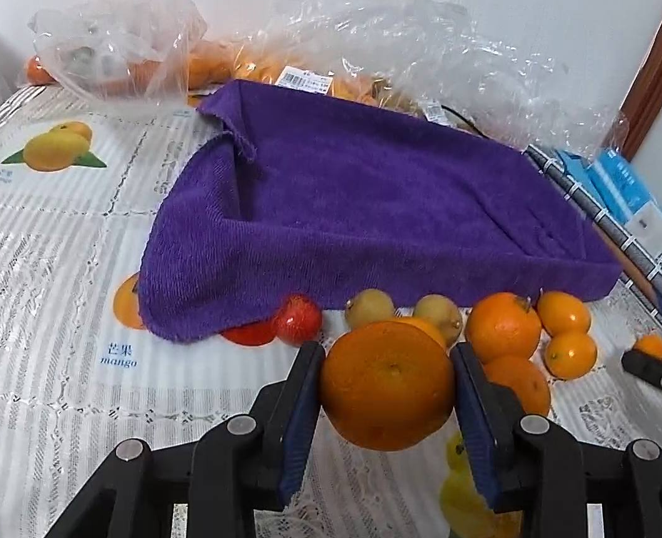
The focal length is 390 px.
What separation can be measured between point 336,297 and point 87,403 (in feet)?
0.424

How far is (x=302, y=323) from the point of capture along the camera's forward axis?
0.167m

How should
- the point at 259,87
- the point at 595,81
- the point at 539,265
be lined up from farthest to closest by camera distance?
the point at 595,81 > the point at 259,87 > the point at 539,265

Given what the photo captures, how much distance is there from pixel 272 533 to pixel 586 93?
77.1cm

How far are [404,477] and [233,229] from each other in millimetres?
127

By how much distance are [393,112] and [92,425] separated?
351 mm

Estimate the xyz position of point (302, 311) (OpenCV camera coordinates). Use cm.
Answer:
(-1.3, 1.9, 16.9)

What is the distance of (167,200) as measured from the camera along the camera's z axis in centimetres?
17.7

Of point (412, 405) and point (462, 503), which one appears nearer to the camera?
point (412, 405)

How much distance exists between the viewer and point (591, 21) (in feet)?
1.432

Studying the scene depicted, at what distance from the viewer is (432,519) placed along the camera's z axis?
0.412 feet

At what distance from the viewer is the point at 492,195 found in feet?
1.152

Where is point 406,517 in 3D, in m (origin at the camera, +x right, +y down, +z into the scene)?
(0.026, 0.098, 0.125)

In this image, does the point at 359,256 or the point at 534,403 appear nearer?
the point at 534,403

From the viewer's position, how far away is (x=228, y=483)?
0.062 metres

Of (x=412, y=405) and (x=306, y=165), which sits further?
(x=306, y=165)

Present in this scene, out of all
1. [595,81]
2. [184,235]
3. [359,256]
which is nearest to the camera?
[184,235]

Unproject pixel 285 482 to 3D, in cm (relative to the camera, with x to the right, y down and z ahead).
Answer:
(-1.1, 4.4, 7.0)

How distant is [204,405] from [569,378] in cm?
20.3

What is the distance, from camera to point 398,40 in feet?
1.378

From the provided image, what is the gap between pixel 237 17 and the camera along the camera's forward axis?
0.388m

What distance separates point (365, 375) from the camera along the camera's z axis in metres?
0.097

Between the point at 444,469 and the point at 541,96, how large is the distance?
610 mm
